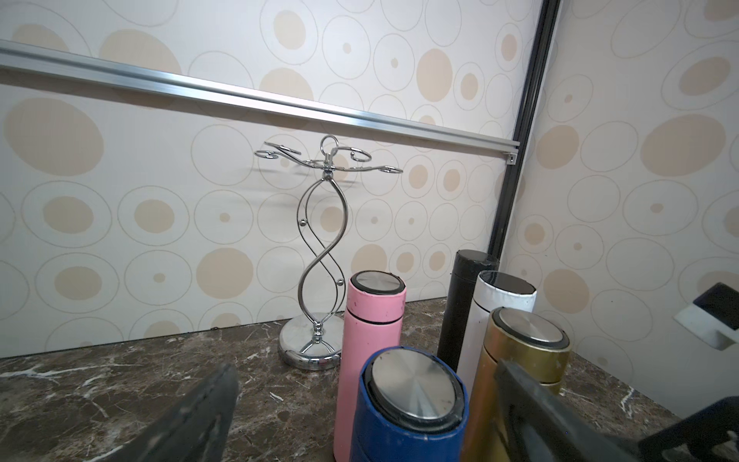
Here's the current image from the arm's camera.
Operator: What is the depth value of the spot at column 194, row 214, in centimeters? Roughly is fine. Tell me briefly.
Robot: Looking through the camera, the spot at column 194, row 214 is about 49 cm away.
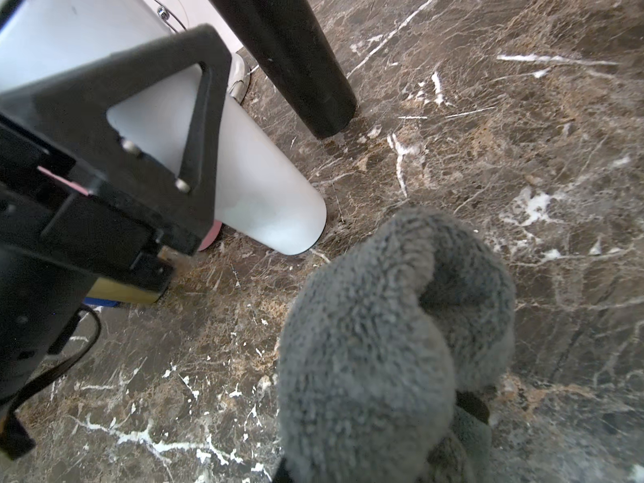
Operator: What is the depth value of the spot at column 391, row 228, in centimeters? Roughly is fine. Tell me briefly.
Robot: Looking through the camera, the spot at column 391, row 228 is about 7 cm away.
